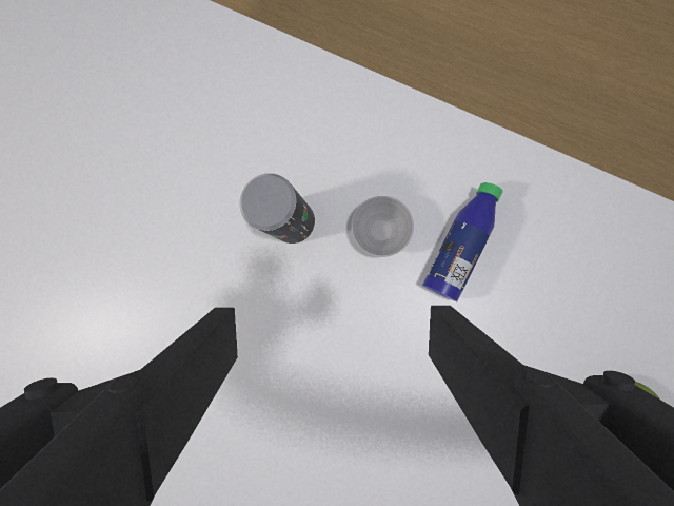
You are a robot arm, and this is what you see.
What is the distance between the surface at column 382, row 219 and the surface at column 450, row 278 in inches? 5.0 inches
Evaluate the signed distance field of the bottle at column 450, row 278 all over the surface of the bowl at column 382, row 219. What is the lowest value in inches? 1.6 inches
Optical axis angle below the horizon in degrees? 81°
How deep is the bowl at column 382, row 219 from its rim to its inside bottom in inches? 1.3 inches
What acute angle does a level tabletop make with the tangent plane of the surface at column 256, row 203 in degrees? 0°
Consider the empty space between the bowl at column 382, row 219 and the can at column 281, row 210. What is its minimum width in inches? 2.2 inches
